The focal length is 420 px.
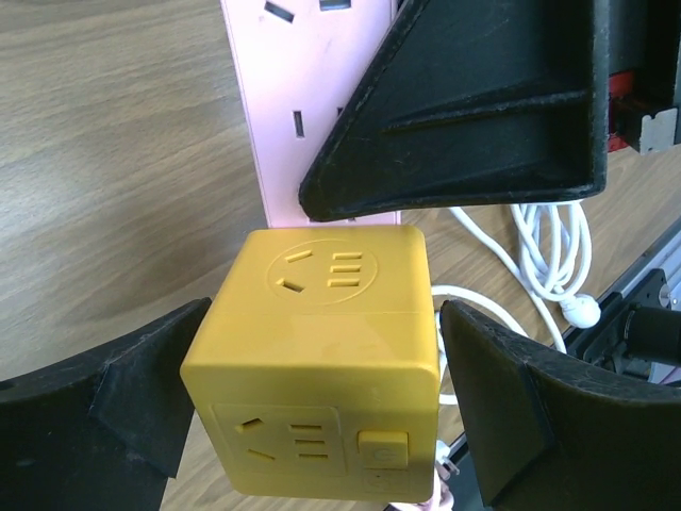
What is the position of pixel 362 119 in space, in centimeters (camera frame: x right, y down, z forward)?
(0.5, -3.6, 10.7)

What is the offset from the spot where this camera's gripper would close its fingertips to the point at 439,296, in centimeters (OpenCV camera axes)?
(8.5, 1.3, 19.5)

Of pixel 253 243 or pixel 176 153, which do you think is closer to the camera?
pixel 253 243

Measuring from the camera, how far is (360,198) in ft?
0.392

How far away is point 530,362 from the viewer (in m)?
0.087

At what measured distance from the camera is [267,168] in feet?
0.406

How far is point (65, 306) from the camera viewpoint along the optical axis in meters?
0.213

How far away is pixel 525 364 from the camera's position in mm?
86

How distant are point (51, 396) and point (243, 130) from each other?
0.213 m

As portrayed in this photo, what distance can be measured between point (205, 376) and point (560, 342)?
0.402 metres

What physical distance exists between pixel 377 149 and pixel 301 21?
0.036m

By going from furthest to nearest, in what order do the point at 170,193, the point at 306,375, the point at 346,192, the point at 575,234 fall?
the point at 575,234 > the point at 170,193 > the point at 346,192 > the point at 306,375

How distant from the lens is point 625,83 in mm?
95

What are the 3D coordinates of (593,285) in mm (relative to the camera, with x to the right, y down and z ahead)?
(281, 27, 465)

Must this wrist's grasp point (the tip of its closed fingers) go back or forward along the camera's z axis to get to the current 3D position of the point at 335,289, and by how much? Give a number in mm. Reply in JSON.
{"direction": "back", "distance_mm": 42}

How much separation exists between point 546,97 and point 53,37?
0.760 feet

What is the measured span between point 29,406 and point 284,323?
0.050m

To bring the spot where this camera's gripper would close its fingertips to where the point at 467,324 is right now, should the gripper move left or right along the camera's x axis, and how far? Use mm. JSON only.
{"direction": "right", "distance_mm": 42}

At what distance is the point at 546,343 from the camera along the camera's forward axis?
425 millimetres

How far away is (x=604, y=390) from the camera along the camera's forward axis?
67mm

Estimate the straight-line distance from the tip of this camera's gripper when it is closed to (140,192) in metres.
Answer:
0.143

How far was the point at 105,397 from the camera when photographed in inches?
3.32

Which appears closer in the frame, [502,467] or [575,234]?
[502,467]

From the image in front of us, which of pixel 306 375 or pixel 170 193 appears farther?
pixel 170 193

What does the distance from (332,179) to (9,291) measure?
0.604 feet

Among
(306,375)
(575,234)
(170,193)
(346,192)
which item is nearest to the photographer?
(306,375)

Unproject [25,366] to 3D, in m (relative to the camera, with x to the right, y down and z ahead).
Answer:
(-0.159, 0.053, 0.206)
